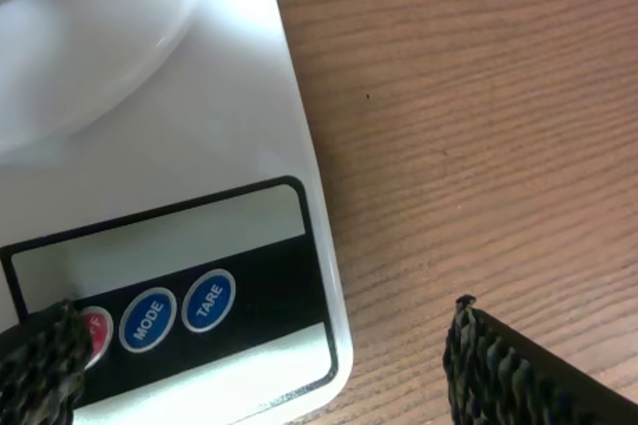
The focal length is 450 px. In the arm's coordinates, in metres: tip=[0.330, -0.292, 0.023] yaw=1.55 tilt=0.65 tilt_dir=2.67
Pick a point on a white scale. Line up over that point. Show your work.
White scale: pixel (281, 373)
Spot straight below the gripper: (249, 322)
Error right in the image ≈ 0.009 m
Error up in the image ≈ -0.013 m
Image right, in the arm's axes = (cos(yaw), sin(yaw)) = (cos(1.55), sin(1.55)) = (0.021, 1.000)
Image up, in the arm's axes = (-sin(yaw), cos(yaw)) = (-1.000, 0.021)
Move = error right × image right + error up × image up = 0.009 × (0.021, 1.000) + (-0.013) × (-1.000, 0.021) = (0.013, 0.009) m
New position = tip + move = (0.330, -0.292) + (0.013, 0.009) = (0.343, -0.283) m
Length of the move = √(0.013² + 0.009²) = 0.016 m
Lined up already (within 0.02 m)? 0.016 < 0.02, so yes
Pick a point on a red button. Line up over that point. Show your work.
Red button: pixel (96, 328)
Spot straight below the gripper: (249, 322)
Error right in the image ≈ -0.034 m
Error up in the image ≈ 0.000 m
Image right, in the arm's axes = (cos(yaw), sin(yaw)) = (cos(1.55), sin(1.55)) = (0.021, 1.000)
Image up, in the arm's axes = (-sin(yaw), cos(yaw)) = (-1.000, 0.021)
Move = error right × image right + error up × image up = -0.034 × (0.021, 1.000) + 0.000 × (-1.000, 0.021) = (-0.001, -0.034) m
New position = tip + move = (0.330, -0.292) + (-0.001, -0.034) = (0.329, -0.326) m
Length of the move = √((-0.001)² + (-0.034)²) = 0.034 m
Lined up already (within 0.02 m)? 0.034 ≥ 0.02, so no
